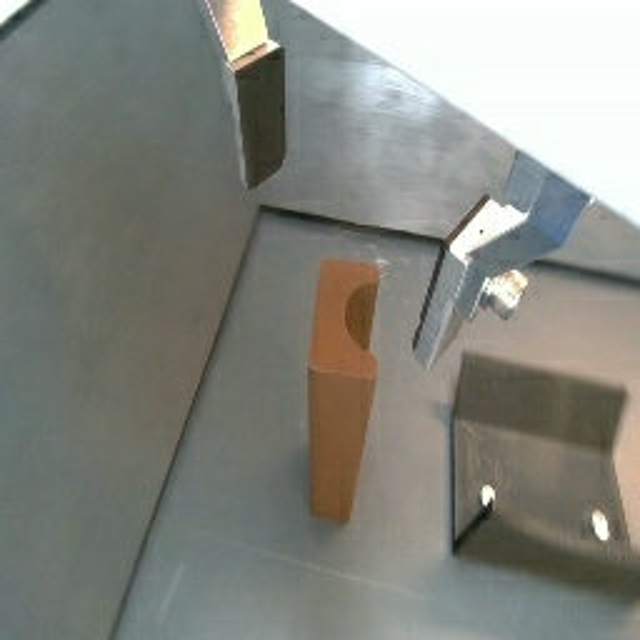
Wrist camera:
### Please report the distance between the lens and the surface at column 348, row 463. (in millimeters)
Roughly 214 mm.

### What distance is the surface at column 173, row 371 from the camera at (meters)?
It's about 0.305 m away.

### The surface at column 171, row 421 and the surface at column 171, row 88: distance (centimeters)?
Roughly 22.7 cm.

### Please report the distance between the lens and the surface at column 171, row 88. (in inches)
About 14.1 in.

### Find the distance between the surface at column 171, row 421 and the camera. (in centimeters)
I'd say 29.6 cm.

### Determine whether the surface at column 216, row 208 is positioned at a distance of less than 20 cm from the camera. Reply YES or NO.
NO

